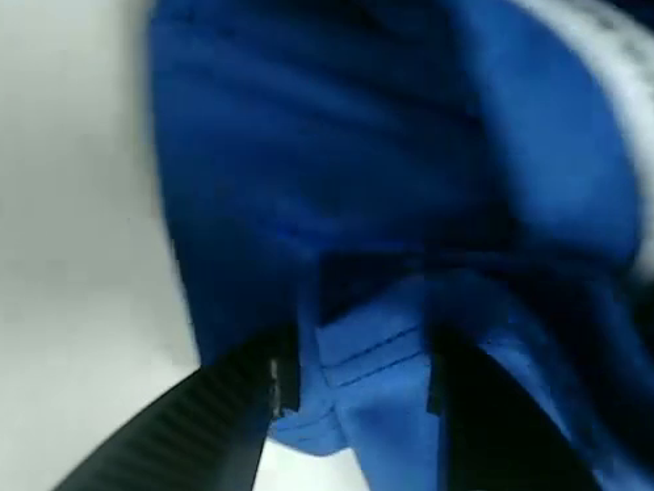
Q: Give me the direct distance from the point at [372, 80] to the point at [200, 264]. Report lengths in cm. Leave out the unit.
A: 5.3
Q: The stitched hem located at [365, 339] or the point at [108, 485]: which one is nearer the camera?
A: point at [108, 485]
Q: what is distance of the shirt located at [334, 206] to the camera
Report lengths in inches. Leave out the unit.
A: 4.9
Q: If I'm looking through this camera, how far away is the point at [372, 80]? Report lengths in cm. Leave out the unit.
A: 11.6
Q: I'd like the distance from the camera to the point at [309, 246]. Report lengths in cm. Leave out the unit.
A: 12.8
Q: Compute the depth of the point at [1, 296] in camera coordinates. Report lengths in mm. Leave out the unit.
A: 130
